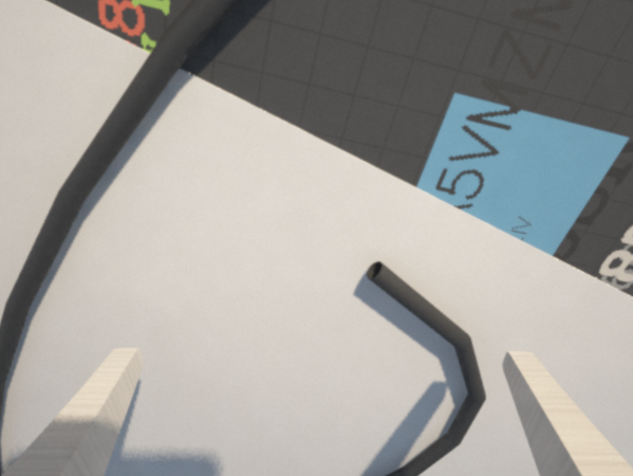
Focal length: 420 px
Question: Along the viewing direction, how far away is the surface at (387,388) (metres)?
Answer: It's about 0.140 metres away.

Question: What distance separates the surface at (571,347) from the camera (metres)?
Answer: About 0.132 metres from the camera.

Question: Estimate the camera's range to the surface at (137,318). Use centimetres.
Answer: Its depth is about 12.1 centimetres.

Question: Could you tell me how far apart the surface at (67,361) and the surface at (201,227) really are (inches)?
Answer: About 2.6 inches, straight-line.

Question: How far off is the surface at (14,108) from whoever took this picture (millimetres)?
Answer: Roughly 88 millimetres.

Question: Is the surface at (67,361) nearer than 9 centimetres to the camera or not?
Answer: no

